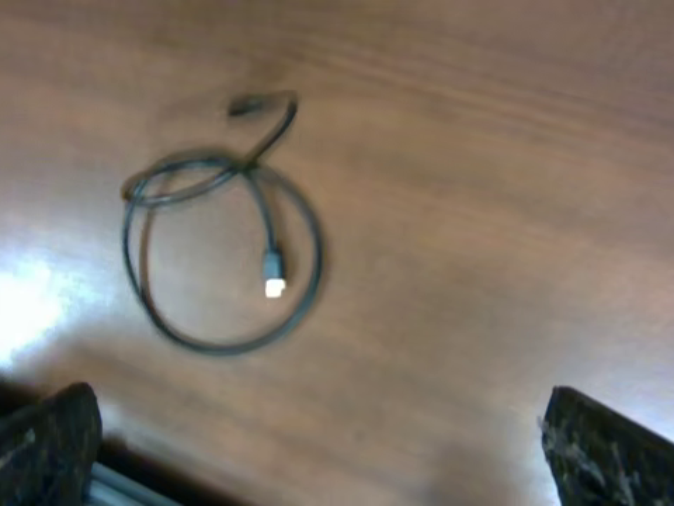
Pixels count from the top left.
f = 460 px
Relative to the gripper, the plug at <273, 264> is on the left.
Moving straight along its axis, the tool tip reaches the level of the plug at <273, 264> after 22.1 centimetres.
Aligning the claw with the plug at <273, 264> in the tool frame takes 3.8 centimetres left and 7.4 centimetres down.
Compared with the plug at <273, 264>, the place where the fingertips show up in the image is lower.
